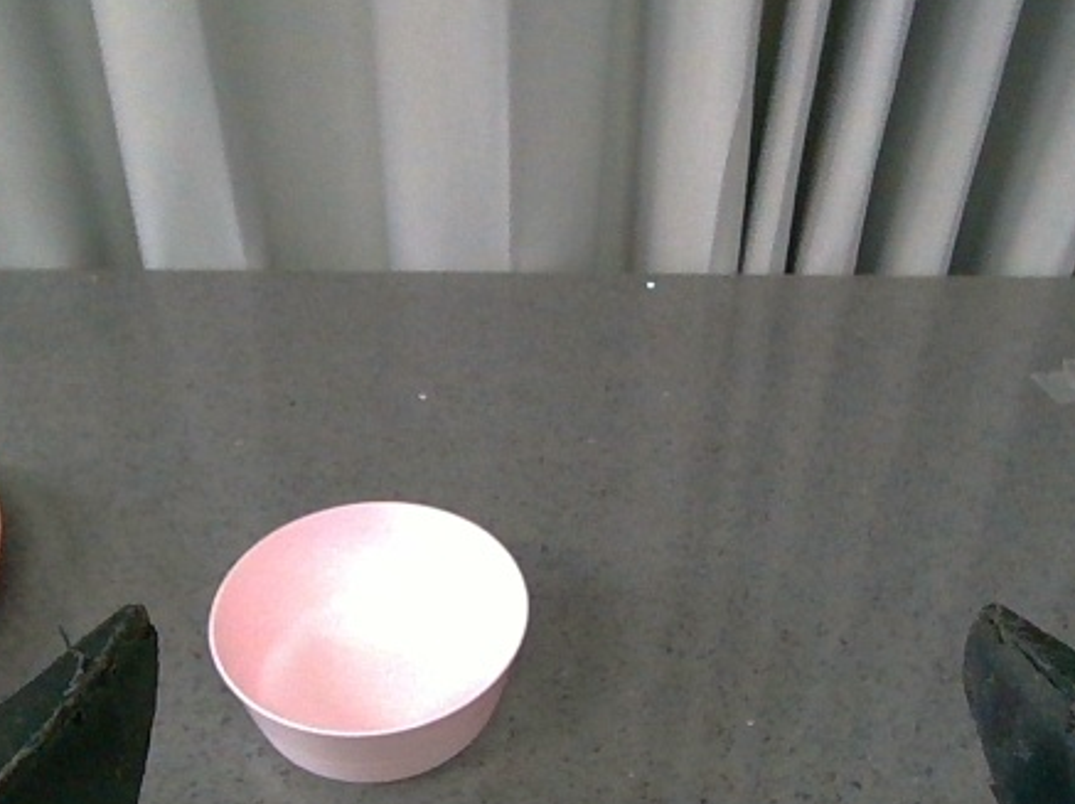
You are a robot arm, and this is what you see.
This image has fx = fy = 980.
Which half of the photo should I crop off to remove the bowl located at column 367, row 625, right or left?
Left
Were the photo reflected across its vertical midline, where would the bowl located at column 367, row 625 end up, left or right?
Right
